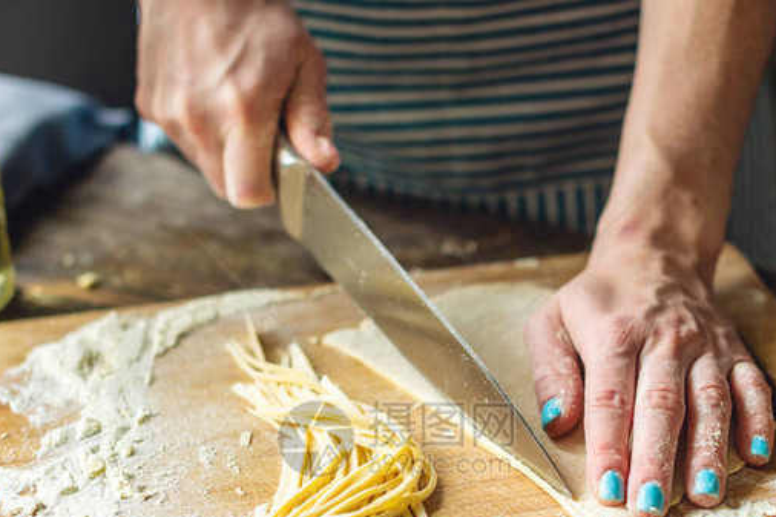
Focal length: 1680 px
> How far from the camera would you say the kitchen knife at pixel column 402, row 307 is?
approximately 30.3 inches
